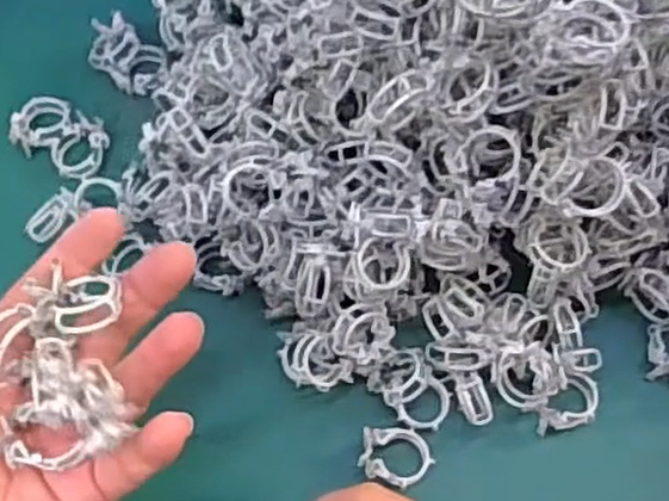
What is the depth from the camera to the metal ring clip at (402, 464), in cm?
37.6
